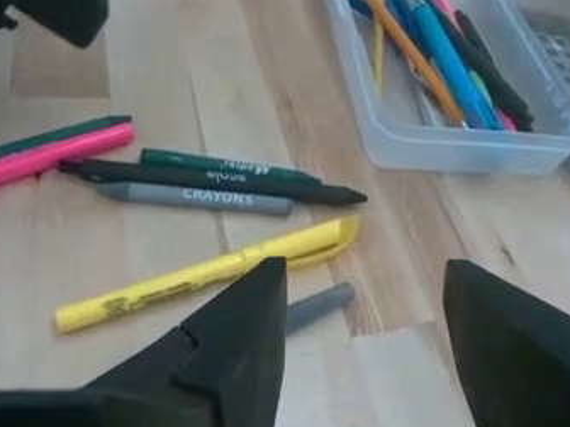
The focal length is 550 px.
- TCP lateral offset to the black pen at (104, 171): left by 106 millimeters
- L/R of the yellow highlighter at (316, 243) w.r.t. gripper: left
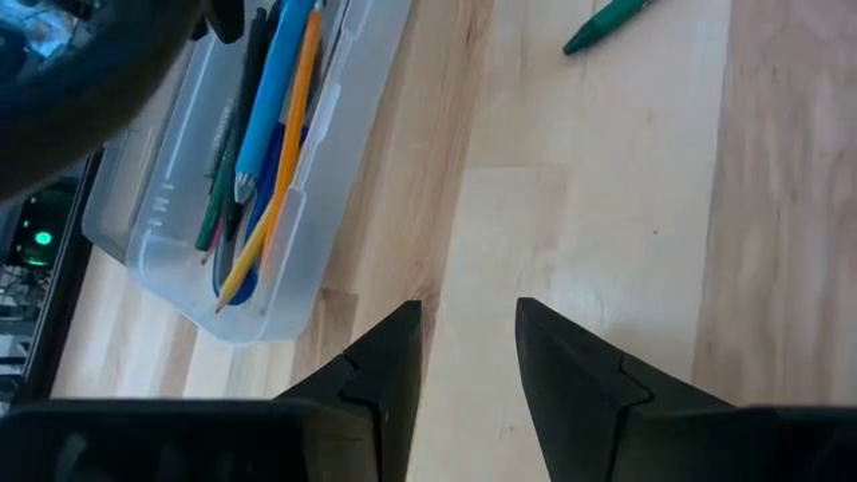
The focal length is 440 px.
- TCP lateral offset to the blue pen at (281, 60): left by 90 millimeters
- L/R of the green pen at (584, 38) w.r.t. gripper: right
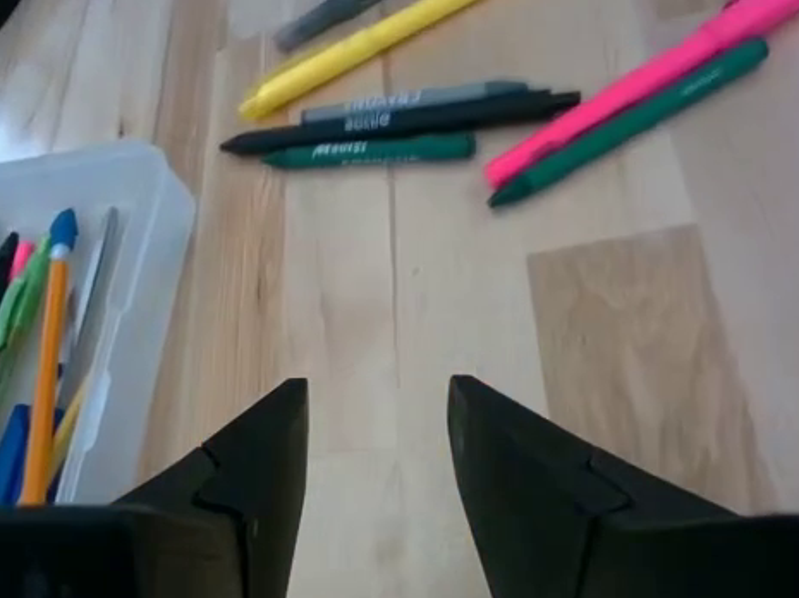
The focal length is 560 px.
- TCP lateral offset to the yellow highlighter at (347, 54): left by 3 millimeters
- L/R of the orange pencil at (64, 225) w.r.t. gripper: left
